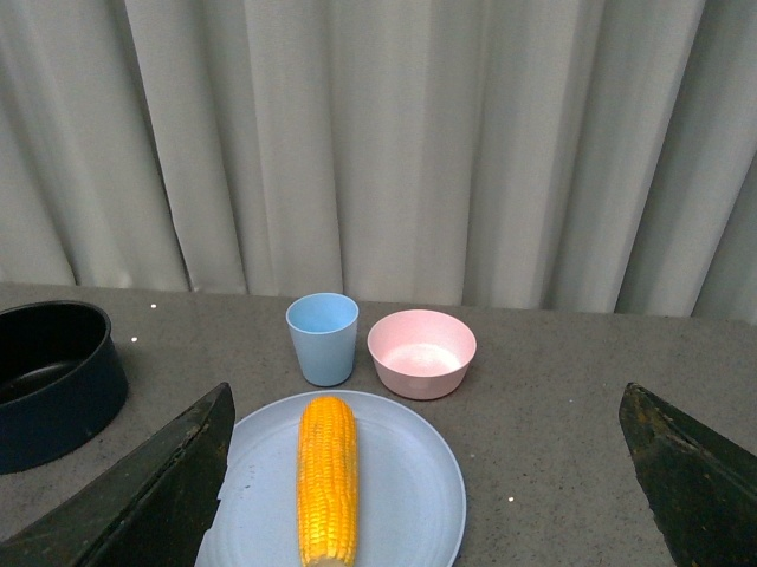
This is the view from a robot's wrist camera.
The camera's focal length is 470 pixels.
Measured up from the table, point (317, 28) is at 35.1cm.
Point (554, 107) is 27.0cm above the table.
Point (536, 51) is 32.7cm above the table.
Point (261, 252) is 6.9cm above the table.
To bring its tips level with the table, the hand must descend 29.0cm.
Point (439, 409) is 0.0cm above the table.
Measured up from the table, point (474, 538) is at 0.0cm.
